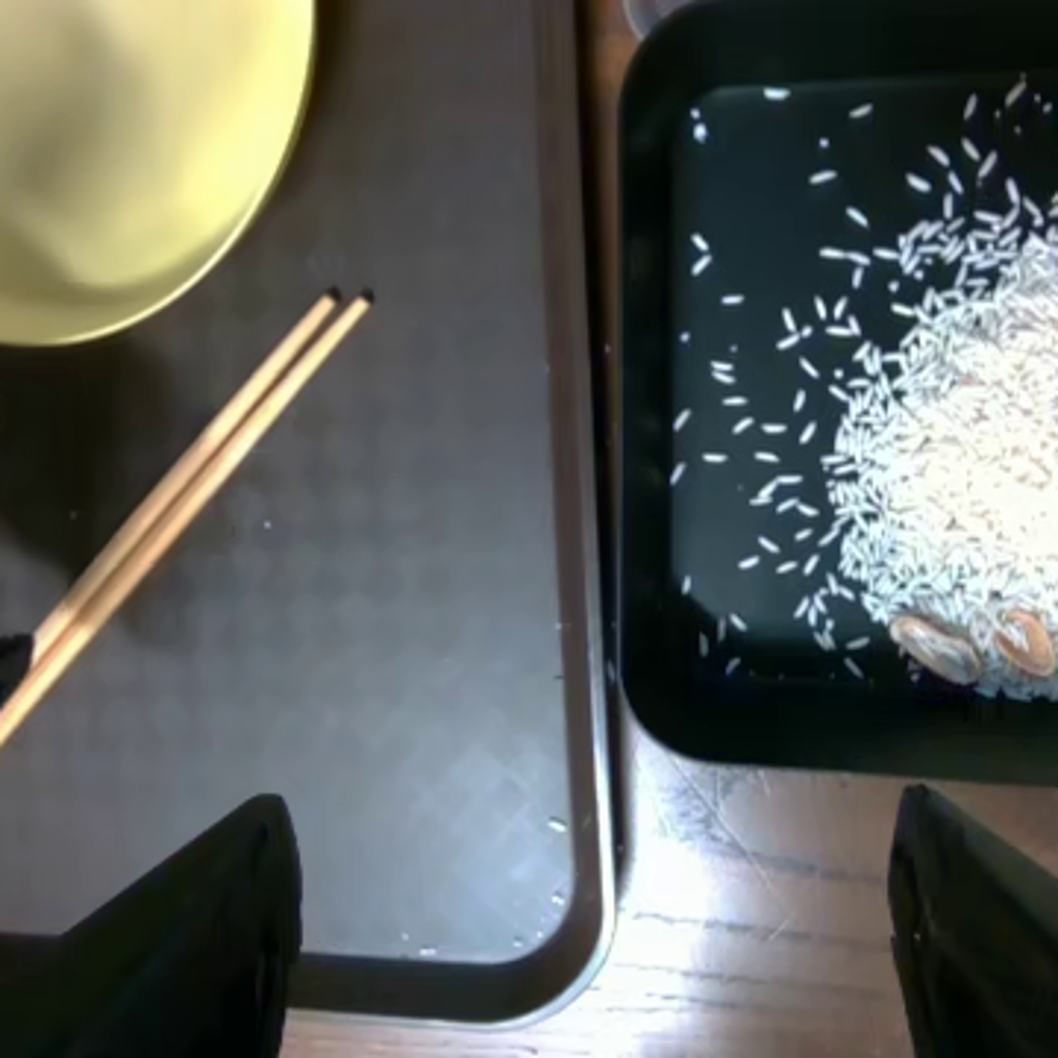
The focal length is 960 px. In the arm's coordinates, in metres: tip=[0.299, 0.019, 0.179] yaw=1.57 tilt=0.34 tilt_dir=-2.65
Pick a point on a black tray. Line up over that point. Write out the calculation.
Black tray: pixel (733, 648)
Going straight down, the gripper lands at: (686, 562)
Offset right in the picture ≈ 0.014 m
Offset up in the picture ≈ -0.025 m
Picture right, in the arm's axes = (cos(yaw), sin(yaw)) = (cos(1.57), sin(1.57)) = (0.001, 1.000)
Picture up, in the arm's axes = (-sin(yaw), cos(yaw)) = (-1.000, 0.001)
Move = offset right · picture right + offset up · picture up = 0.014 · (0.001, 1.000) + (-0.025) · (-1.000, 0.001) = (0.025, 0.014) m
Goal = tip + move = (0.299, 0.019) + (0.025, 0.014) = (0.324, 0.033) m
Length of the move = √(0.025² + 0.014²) = 0.029 m
Lined up already (within 0.02 m)? 0.029 ≥ 0.02, so no
